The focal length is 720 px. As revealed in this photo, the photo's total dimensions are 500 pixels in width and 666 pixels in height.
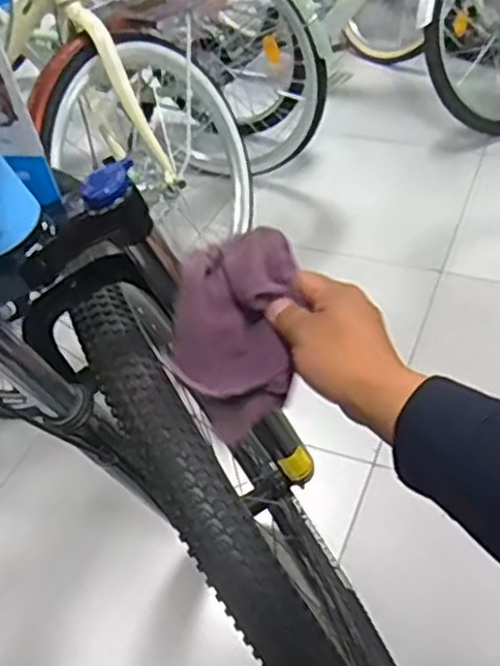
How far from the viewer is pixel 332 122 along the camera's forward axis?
6.884ft

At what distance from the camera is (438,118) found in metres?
2.067

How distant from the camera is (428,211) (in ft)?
6.934

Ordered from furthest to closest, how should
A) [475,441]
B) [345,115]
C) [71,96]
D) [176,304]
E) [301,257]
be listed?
[345,115] → [301,257] → [71,96] → [176,304] → [475,441]

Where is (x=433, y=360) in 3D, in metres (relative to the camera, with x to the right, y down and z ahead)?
(0.355, 0.055, 1.401)

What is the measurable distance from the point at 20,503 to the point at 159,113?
88.8 centimetres

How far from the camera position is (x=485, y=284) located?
147.8 centimetres

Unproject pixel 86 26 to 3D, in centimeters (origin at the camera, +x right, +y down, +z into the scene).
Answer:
(-28.2, -52.6, 125.3)

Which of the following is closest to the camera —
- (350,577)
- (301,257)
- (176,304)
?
(176,304)

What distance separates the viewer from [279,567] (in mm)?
482

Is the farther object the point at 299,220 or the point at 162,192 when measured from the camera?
the point at 299,220

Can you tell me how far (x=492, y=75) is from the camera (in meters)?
2.152

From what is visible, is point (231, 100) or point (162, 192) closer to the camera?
point (162, 192)

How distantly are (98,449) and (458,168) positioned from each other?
1747 millimetres

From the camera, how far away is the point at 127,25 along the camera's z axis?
1.350 meters

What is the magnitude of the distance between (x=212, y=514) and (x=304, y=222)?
1.462m

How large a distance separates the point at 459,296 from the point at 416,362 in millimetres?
168

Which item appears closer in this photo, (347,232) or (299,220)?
(299,220)

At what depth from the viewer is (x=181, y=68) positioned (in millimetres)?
1446

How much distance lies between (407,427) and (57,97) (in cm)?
103.8

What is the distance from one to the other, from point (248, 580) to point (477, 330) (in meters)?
1.046

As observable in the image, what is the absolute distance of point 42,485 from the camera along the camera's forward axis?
3.988ft

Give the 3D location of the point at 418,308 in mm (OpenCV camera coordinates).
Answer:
(395, -57, 1698)
